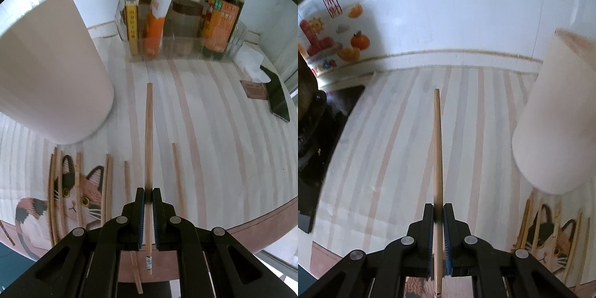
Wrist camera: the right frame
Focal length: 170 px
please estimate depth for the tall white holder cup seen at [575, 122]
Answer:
about 11.4 cm
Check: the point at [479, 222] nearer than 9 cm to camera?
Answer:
nope
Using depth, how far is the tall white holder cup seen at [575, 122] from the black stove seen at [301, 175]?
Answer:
about 50.0 cm
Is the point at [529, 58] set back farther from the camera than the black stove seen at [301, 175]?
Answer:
yep
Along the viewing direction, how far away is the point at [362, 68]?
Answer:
about 40.7 cm
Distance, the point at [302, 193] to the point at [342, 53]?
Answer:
about 40.4 cm
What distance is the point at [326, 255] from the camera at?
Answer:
about 19.8 cm
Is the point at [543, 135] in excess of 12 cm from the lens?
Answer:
yep
